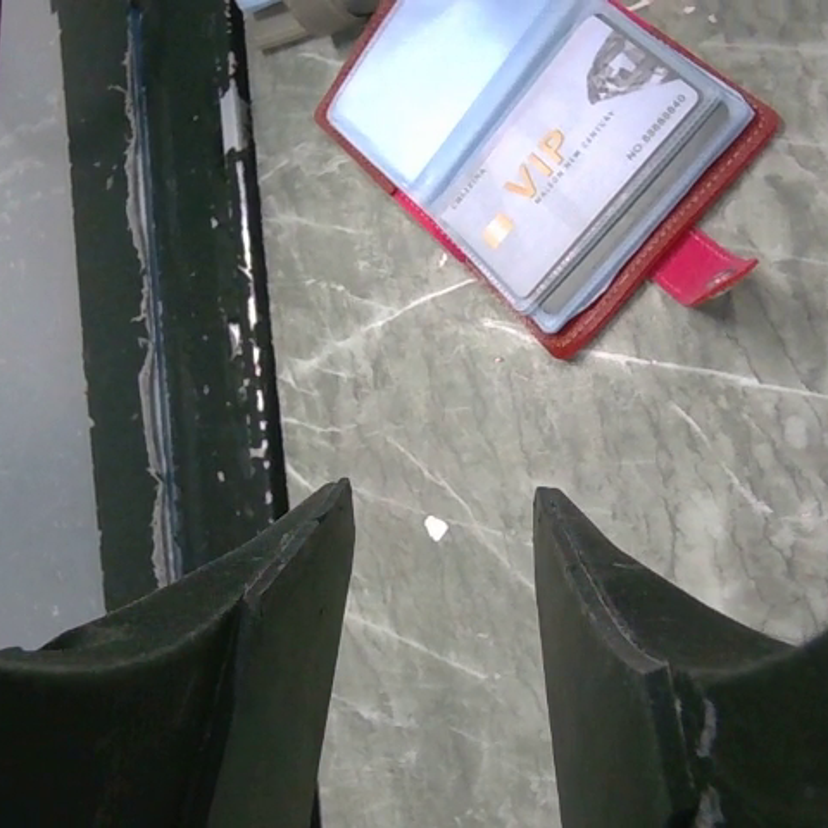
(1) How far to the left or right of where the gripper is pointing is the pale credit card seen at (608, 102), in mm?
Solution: 52 right
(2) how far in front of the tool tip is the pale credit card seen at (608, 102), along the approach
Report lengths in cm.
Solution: 15.6
